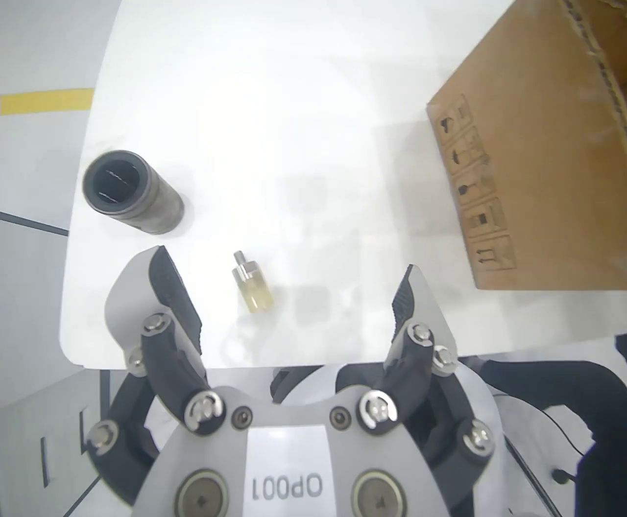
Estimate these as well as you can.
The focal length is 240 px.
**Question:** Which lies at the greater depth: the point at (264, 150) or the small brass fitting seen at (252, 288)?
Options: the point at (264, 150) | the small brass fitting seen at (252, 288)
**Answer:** the point at (264, 150)

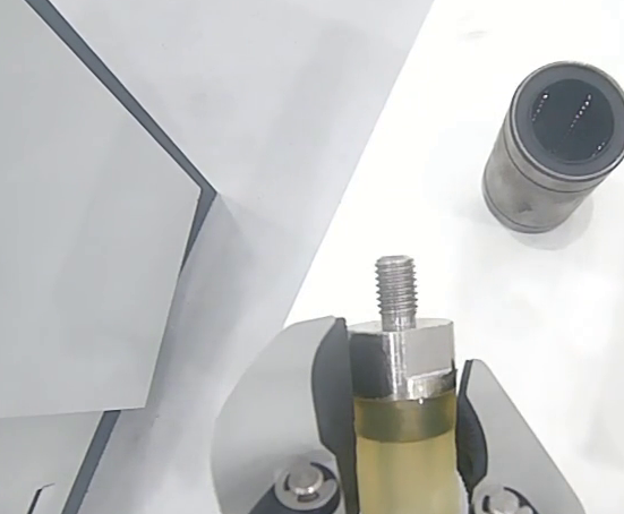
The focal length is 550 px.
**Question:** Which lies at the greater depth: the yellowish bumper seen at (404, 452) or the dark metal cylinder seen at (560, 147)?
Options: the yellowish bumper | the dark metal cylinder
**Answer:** the dark metal cylinder

